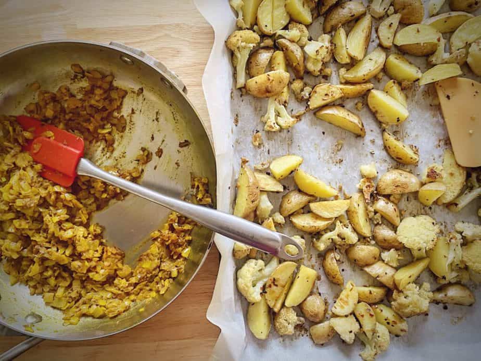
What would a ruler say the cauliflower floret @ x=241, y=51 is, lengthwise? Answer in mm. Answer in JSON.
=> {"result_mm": 54}
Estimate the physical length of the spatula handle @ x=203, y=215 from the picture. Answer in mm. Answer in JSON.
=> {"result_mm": 202}
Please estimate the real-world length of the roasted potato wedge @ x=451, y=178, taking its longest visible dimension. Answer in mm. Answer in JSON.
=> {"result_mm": 47}
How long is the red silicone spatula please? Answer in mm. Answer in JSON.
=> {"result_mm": 288}
